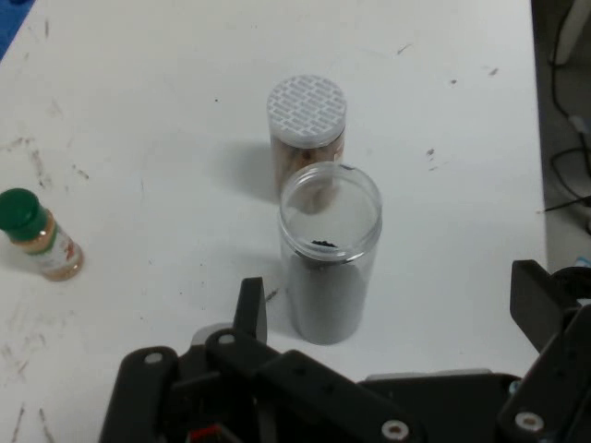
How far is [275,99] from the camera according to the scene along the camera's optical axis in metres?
0.446

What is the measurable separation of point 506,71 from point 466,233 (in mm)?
211

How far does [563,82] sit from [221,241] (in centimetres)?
112.1

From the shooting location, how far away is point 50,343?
0.473 m

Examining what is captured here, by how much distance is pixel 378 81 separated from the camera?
23.93 inches

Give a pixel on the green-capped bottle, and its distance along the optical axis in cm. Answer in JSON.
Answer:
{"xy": [39, 234], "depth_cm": 43.9}

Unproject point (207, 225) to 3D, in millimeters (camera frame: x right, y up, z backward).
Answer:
(-84, -4, -525)

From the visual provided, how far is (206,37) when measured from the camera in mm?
647

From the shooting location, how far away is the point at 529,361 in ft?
1.493

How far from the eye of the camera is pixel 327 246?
12.56 inches

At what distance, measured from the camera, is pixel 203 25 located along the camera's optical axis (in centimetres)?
65.6

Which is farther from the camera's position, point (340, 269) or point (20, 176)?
point (20, 176)

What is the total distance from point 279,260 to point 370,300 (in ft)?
0.292

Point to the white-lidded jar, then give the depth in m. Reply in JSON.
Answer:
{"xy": [308, 124], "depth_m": 0.434}

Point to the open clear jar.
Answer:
(330, 249)

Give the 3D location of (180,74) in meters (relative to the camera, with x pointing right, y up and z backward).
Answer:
(-0.128, 0.163, -0.620)

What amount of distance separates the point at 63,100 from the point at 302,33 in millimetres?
274

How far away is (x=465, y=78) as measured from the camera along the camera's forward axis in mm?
606

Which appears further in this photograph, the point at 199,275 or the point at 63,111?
the point at 63,111

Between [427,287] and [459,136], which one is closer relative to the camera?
[427,287]
